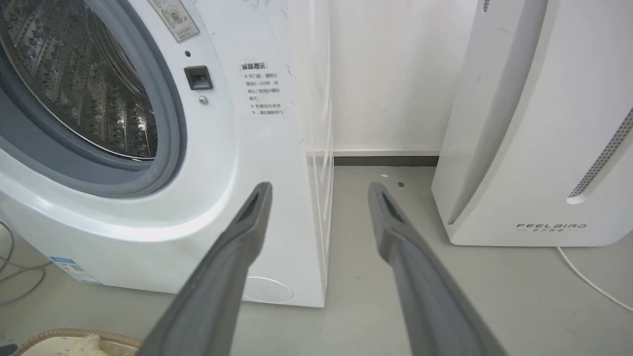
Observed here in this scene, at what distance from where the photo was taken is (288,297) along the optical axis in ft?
1.57

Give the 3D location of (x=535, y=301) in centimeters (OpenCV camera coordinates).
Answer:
(46.2, 26.2, 48.7)

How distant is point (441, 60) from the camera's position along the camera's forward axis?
0.63 meters

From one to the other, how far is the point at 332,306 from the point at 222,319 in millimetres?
526

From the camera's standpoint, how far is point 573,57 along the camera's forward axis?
0.30 metres

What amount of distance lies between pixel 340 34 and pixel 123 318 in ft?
2.82

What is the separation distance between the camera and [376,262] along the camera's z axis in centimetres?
59.1

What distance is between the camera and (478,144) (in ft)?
1.48

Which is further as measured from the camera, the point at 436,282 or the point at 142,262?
the point at 142,262

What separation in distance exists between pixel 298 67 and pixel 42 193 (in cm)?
49.3

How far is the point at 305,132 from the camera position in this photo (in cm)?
25.1

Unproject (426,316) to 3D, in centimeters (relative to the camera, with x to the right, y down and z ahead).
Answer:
(2.8, 3.6, 6.1)

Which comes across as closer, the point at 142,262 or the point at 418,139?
the point at 142,262

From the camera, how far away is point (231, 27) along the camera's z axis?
0.611 ft

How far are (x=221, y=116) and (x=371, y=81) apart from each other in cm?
55.2

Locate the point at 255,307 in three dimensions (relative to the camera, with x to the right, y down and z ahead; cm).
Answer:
(-13.2, 28.7, 52.9)

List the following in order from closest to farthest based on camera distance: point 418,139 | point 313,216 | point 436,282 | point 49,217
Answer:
point 436,282, point 313,216, point 49,217, point 418,139

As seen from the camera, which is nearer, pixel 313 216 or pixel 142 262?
pixel 313 216

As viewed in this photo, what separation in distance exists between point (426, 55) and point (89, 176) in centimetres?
76.9

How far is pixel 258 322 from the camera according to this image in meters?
0.51

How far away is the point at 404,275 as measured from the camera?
0.07 meters

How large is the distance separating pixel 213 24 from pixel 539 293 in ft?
2.43

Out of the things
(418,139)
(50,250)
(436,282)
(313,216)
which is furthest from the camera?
(418,139)
